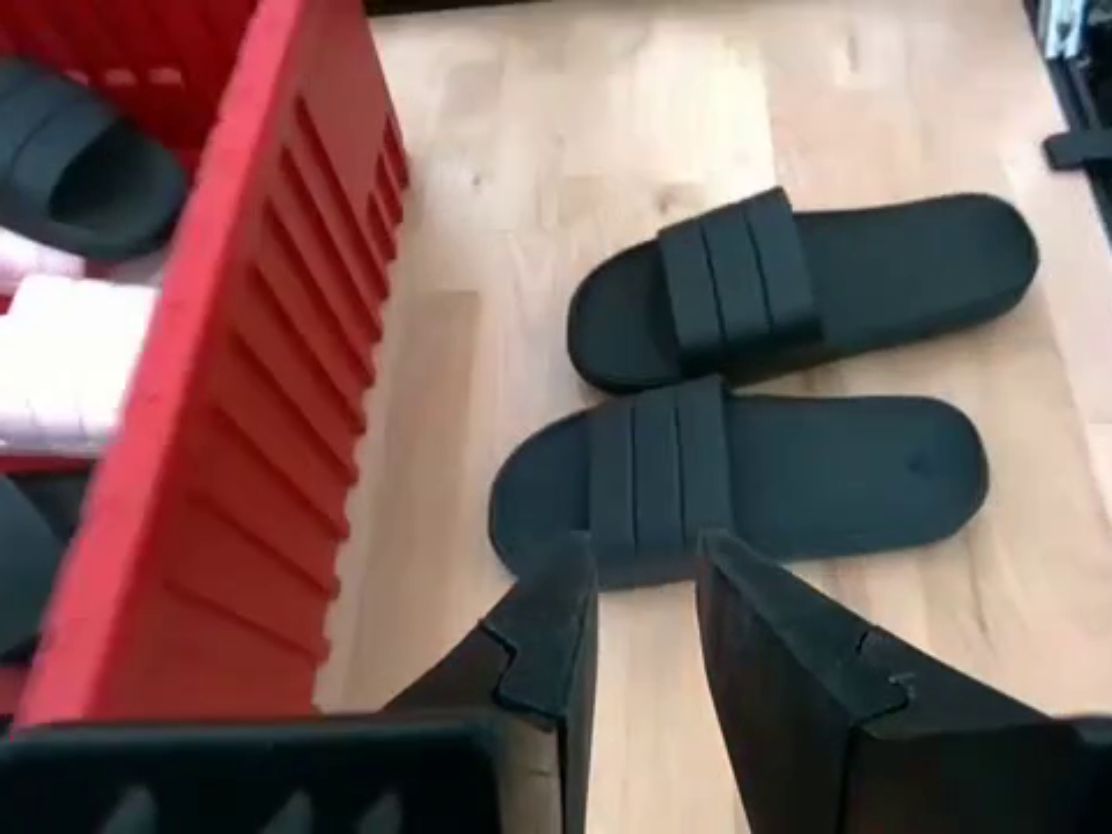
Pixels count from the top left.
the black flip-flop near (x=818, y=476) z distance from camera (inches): 14.3
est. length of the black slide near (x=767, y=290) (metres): 0.260
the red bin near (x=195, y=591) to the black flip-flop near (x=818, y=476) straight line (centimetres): 27.1
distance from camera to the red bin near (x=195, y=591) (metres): 0.242
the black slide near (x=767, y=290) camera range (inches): 15.0
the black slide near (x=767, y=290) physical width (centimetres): 9.7
